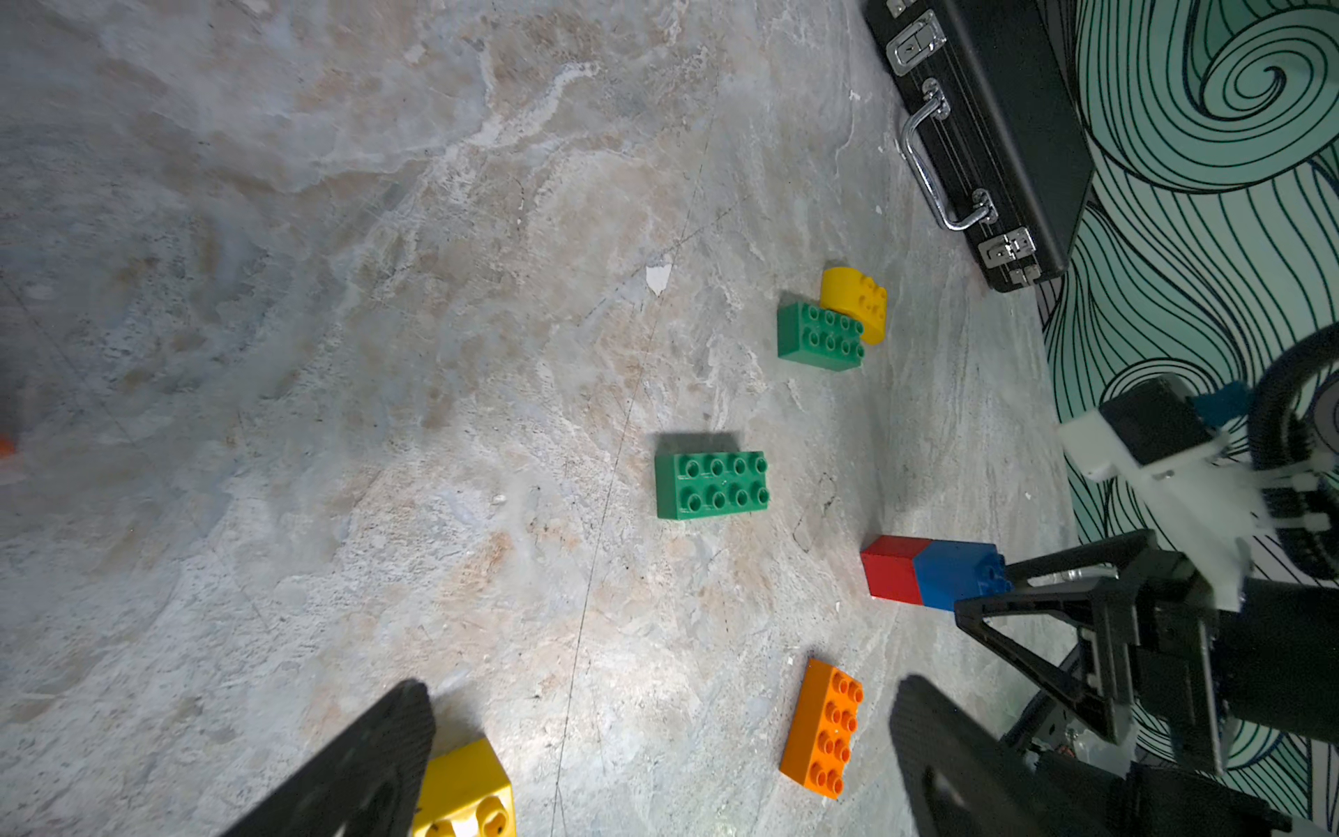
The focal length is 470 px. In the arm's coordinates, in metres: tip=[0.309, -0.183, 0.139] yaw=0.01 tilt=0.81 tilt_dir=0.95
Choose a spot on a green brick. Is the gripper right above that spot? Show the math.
Green brick: at (704, 483)
Going straight down, the gripper lands at: (501, 593)
Error right in the picture: about 0.098 m
Error up in the picture: about 0.046 m
Picture right, in the arm's axes = (cos(yaw), sin(yaw)) = (cos(0.01), sin(0.01)) = (1.000, 0.010)
Picture up, in the arm's axes = (-sin(yaw), cos(yaw)) = (-0.010, 1.000)
Move = error right * picture right + error up * picture up = 0.098 * (1.000, 0.010) + 0.046 * (-0.010, 1.000) = (0.098, 0.047) m
Target = tip + move = (0.309, -0.183) + (0.098, 0.047) = (0.407, -0.136) m
Distance to move = sqrt(0.098^2 + 0.047^2) = 0.109 m
Lined up (within 0.02 m)? 0.109 >= 0.02, so no
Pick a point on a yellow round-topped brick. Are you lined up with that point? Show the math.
Yellow round-topped brick: at (853, 294)
Going straight down, the gripper lands at: (501, 593)
Error right in the picture: about 0.236 m
Error up in the picture: about 0.177 m
Picture right, in the arm's axes = (cos(yaw), sin(yaw)) = (cos(0.01), sin(0.01)) = (1.000, 0.010)
Picture up, in the arm's axes = (-sin(yaw), cos(yaw)) = (-0.010, 1.000)
Move = error right * picture right + error up * picture up = 0.236 * (1.000, 0.010) + 0.177 * (-0.010, 1.000) = (0.234, 0.179) m
Target = tip + move = (0.309, -0.183) + (0.234, 0.179) = (0.543, -0.004) m
Distance to move = sqrt(0.234^2 + 0.179^2) = 0.295 m
Lined up (within 0.02 m)? 0.295 >= 0.02, so no
